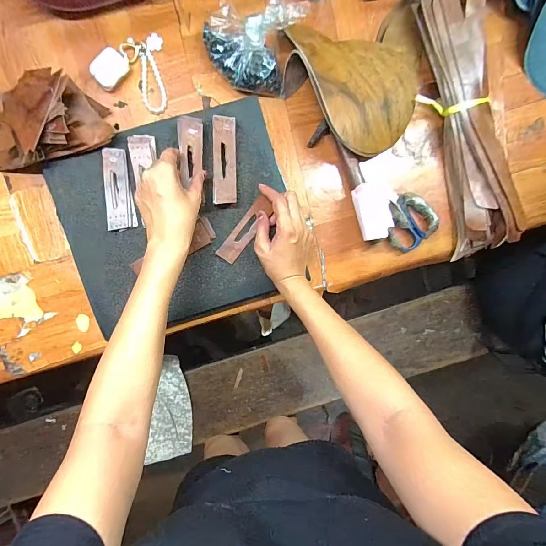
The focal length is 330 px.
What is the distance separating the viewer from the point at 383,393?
0.349m

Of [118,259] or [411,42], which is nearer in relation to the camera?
[118,259]

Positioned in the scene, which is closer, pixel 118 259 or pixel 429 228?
pixel 118 259

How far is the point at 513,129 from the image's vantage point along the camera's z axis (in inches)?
23.51

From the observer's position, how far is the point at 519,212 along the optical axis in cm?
53.8

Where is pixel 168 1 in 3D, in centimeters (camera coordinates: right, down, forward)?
(-15.9, -40.2, 50.4)

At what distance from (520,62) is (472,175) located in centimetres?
21.2

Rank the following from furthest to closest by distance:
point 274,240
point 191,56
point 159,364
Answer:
point 191,56
point 274,240
point 159,364

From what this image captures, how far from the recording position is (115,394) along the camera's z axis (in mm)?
322

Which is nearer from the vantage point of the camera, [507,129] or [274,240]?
[274,240]

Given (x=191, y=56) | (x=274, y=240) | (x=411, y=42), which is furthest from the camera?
(x=411, y=42)

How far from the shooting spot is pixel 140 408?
332 millimetres

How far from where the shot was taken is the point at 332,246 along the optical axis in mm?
554

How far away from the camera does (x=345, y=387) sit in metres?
0.378

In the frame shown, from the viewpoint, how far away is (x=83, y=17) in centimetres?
48.4

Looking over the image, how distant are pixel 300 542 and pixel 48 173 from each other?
0.537 m

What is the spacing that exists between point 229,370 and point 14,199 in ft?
1.849

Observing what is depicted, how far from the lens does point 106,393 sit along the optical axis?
1.049ft

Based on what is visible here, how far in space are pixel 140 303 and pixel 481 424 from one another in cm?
153.0

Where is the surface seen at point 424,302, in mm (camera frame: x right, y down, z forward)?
(381, 80, 862)

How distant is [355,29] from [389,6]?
0.067 m

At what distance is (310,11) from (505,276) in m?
0.681

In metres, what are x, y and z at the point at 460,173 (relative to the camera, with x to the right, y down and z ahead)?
(0.295, -0.155, 0.556)
